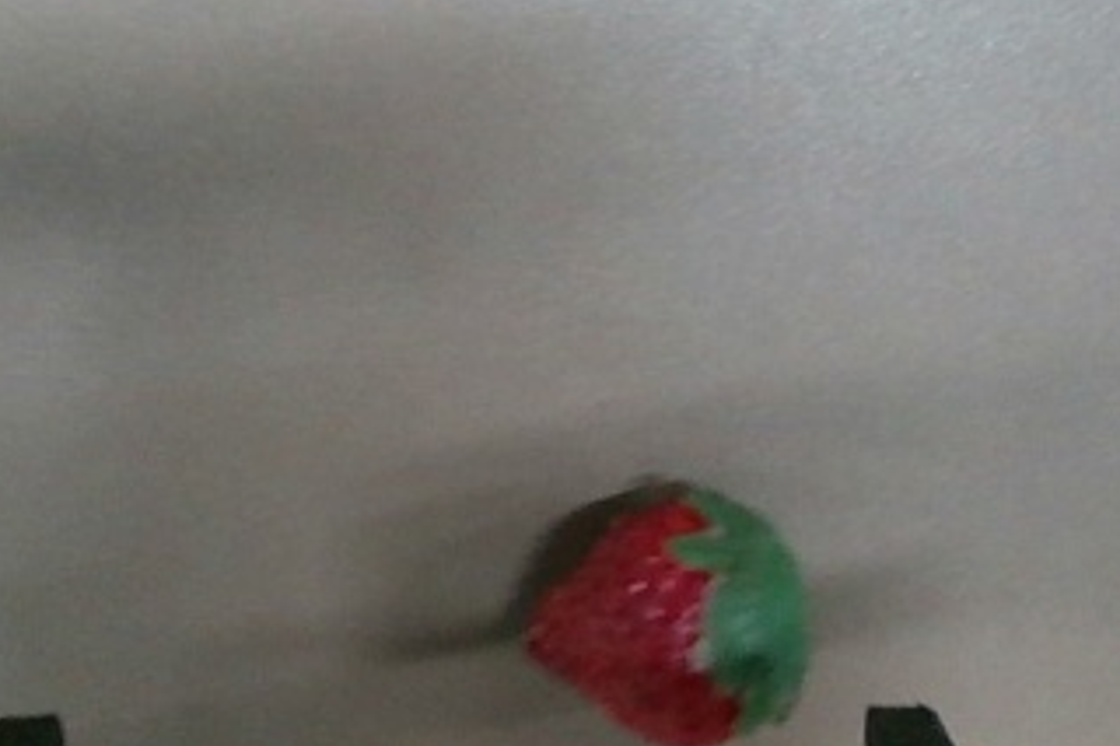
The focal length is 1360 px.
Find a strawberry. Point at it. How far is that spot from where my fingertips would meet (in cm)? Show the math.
Where the fingertips would meet: at (469, 733), depth ≈ 16.4 cm
Strawberry: at (677, 621), depth ≈ 17.4 cm
Ahead = object depth − fingertip depth = 17.4 − 16.4 = 1.0 cm
Right of the fingertips ≈ 2.6 cm
Down from the fingertips ≈ -1.1 cm
Straight-line distance = √(ahead² + right² + down²) = √(1.0² + 2.6² + (-1.1)²) = 3.0 cm
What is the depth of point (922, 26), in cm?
18.0
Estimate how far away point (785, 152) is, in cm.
18.1
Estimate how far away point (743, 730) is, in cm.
17.8
